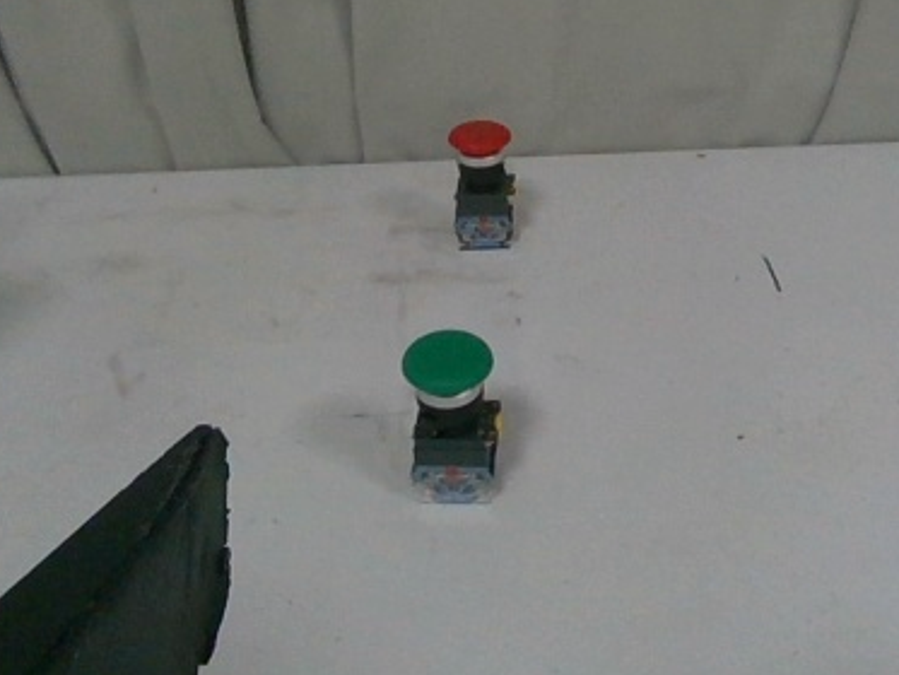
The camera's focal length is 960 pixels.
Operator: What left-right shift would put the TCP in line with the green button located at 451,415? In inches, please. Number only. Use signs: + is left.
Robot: 1.2
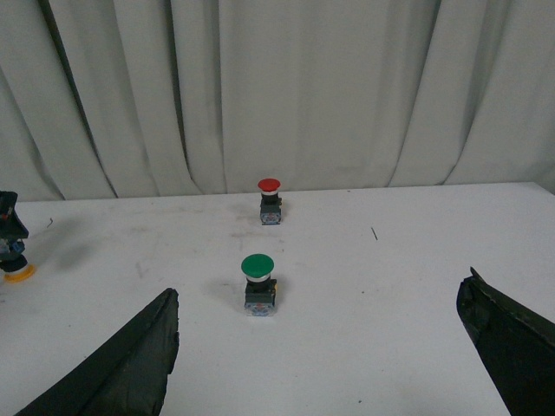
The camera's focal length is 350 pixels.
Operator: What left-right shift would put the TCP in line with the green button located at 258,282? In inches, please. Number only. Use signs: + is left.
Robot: 1.2
